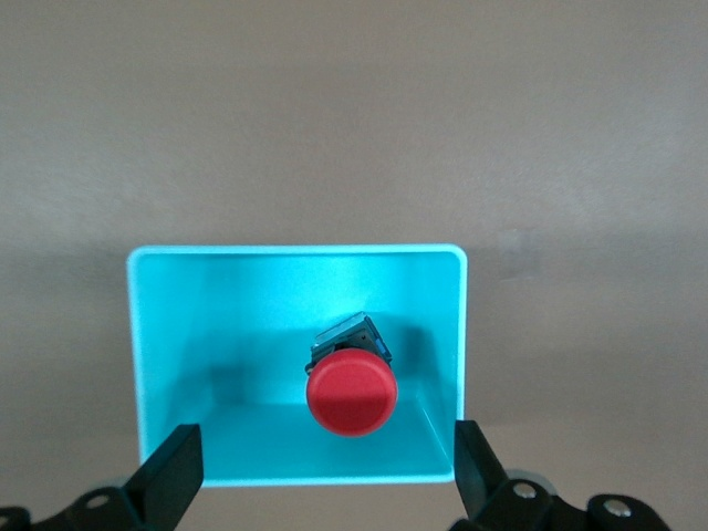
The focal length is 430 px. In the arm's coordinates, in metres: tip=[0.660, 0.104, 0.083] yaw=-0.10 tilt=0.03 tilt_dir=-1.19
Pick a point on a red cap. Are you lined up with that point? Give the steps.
Red cap: at (352, 395)
Where the gripper would land: (332, 416)
Error right in the image ≈ 0.008 m
Error up in the image ≈ 0.009 m
Image right, in the arm's axes = (cos(yaw), sin(yaw)) = (cos(-0.10), sin(-0.10)) = (0.995, -0.100)
Image up, in the arm's axes = (-sin(yaw), cos(yaw)) = (0.100, 0.995)
Move = error right · image right + error up · image up = 0.008 · (0.995, -0.100) + 0.009 · (0.100, 0.995) = (0.009, 0.008) m
New position = tip + move = (0.660, 0.104) + (0.009, 0.008) = (0.669, 0.112) m
Length of the move = √(0.009² + 0.008²) = 0.012 m
Lined up (within 0.02 m)? 0.012 < 0.02, so yes
